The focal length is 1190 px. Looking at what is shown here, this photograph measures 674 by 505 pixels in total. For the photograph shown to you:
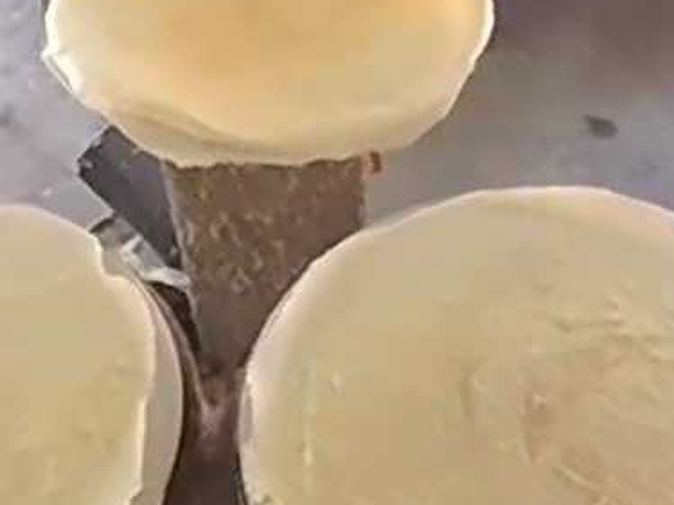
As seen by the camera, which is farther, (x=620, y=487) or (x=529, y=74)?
(x=529, y=74)

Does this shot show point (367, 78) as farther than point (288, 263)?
No

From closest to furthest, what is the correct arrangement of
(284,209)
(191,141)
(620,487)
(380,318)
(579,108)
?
(620,487)
(380,318)
(191,141)
(284,209)
(579,108)

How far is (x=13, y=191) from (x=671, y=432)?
1.591 metres

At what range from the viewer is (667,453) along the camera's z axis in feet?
2.483

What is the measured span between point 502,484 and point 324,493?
11.1cm

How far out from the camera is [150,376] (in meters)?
0.806

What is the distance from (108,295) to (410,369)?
226 mm

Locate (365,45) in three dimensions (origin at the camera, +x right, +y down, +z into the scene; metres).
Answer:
(0.024, -0.175, 1.011)

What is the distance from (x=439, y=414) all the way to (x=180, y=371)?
0.605 feet

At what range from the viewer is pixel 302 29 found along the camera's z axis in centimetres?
102.3

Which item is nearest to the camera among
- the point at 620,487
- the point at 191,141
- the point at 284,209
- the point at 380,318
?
the point at 620,487

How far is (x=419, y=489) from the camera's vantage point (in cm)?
74.3

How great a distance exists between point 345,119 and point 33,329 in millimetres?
306

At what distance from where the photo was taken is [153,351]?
822 mm

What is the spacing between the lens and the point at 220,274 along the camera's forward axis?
3.813 ft

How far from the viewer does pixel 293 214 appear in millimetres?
1123

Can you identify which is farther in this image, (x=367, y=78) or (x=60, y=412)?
(x=367, y=78)

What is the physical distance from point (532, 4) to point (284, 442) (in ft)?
5.340

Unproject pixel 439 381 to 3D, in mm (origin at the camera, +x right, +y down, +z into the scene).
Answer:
(68, 86, 789)

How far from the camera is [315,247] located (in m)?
1.156

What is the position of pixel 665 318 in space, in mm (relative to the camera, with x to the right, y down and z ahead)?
(227, 46, 823)

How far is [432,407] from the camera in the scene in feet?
2.547
